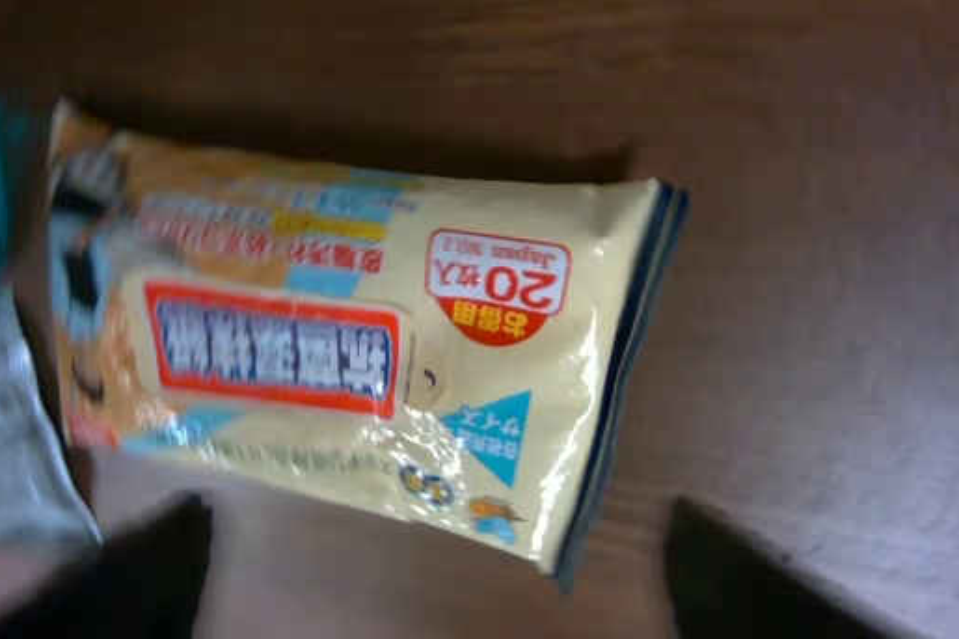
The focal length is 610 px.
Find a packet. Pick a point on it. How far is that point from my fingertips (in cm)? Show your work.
Where the fingertips would meet: pixel (432, 523), depth ≈ 9.5 cm
Packet: pixel (351, 332), depth ≈ 18.0 cm
Forward = object depth - fingertip depth = 18.0 - 9.5 = 8.5 cm
Right of the fingertips ≈ -2.5 cm
Down from the fingertips ≈ -2.6 cm
Total distance = √(forward² + right² + down²) = √(8.5² + (-2.5)² + (-2.6)²) = 9.2 cm
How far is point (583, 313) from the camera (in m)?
0.162
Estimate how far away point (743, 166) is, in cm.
16.3
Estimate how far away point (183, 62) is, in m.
0.206
